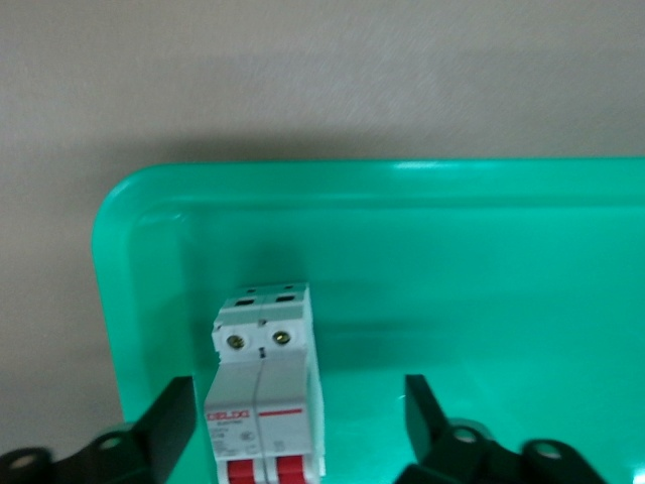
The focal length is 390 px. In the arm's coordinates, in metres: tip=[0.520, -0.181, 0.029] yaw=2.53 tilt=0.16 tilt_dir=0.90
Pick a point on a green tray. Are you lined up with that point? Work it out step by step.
Green tray: pixel (489, 277)
Going straight down, the gripper lands at: (299, 385)
Offset right in the picture ≈ 0.090 m
Offset up in the picture ≈ 0.035 m
Picture right, in the arm's axes = (cos(yaw), sin(yaw)) = (cos(2.53), sin(2.53)) = (-0.819, 0.574)
Picture up, in the arm's axes = (-sin(yaw), cos(yaw)) = (-0.574, -0.819)
Move = offset right · picture right + offset up · picture up = 0.090 · (-0.819, 0.574) + 0.035 · (-0.574, -0.819) = (-0.094, 0.023) m
Goal = tip + move = (0.520, -0.181) + (-0.094, 0.023) = (0.426, -0.158) m
Length of the move = √((-0.094)² + 0.023²) = 0.097 m
Lined up (within 0.02 m)? 0.097 ≥ 0.02, so no
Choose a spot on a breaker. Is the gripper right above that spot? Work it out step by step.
Breaker: pixel (263, 407)
Going straight down, the gripper lands at: (299, 385)
Offset right in the picture ≈ -0.010 m
Offset up in the picture ≈ 0.014 m, after correcting for the viewing angle (in raw pixels, the point is below the landing spot)
Picture right, in the arm's axes = (cos(yaw), sin(yaw)) = (cos(2.53), sin(2.53)) = (-0.819, 0.574)
Picture up, in the arm's axes = (-sin(yaw), cos(yaw)) = (-0.574, -0.819)
Move = offset right · picture right + offset up · picture up = -0.010 · (-0.819, 0.574) + 0.014 · (-0.574, -0.819) = (0.000, -0.017) m
Goal = tip + move = (0.520, -0.181) + (0.000, -0.017) = (0.520, -0.198) m
Length of the move = √(0.000² + (-0.017)²) = 0.017 m
Lined up (within 0.02 m)? 0.017 < 0.02, so yes
